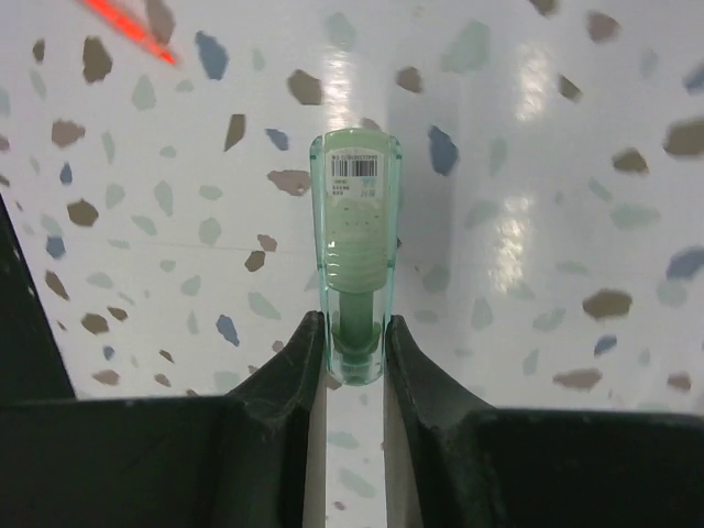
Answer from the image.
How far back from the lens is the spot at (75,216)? About 22.7 centimetres
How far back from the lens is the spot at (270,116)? About 18.2 centimetres
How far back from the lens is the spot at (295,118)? About 18.0 centimetres
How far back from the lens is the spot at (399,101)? About 16.9 centimetres
